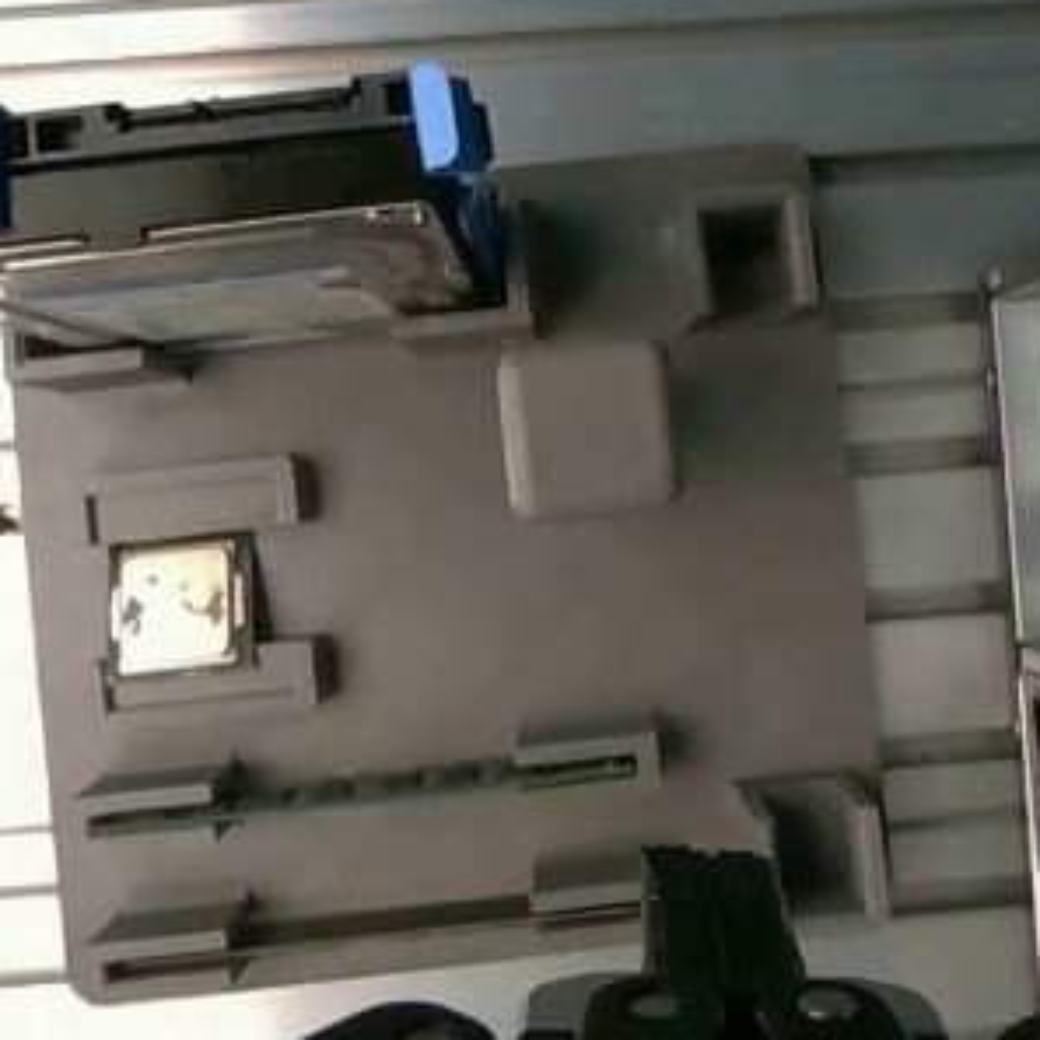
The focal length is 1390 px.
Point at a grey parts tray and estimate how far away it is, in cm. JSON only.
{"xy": [446, 614], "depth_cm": 36.4}
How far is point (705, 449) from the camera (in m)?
0.369
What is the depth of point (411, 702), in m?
0.363
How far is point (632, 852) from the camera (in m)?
0.361
